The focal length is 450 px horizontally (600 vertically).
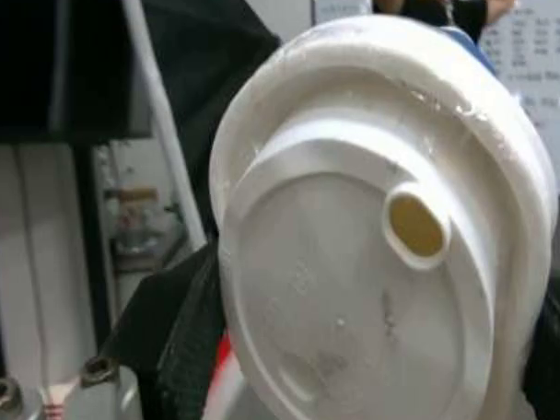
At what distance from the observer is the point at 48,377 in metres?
1.06

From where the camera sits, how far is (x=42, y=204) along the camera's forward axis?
1.05 meters

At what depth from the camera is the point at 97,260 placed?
1328 millimetres

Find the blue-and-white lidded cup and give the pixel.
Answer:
(379, 247)

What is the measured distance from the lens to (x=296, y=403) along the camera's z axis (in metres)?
0.12

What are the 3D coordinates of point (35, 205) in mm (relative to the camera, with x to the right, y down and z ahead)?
(-525, -5, 1015)

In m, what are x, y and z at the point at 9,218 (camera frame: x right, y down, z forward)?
(-0.522, 0.015, 0.915)

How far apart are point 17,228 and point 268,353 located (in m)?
0.97

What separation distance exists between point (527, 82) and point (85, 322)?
8.327 feet

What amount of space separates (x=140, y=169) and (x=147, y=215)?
1.596 ft

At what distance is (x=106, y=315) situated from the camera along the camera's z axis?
4.478ft

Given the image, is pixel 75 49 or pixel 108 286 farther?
pixel 108 286

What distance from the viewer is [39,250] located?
1.03 meters

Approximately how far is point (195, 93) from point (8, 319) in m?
0.57

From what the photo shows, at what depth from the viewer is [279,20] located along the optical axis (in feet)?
8.59

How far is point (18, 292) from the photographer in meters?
0.93
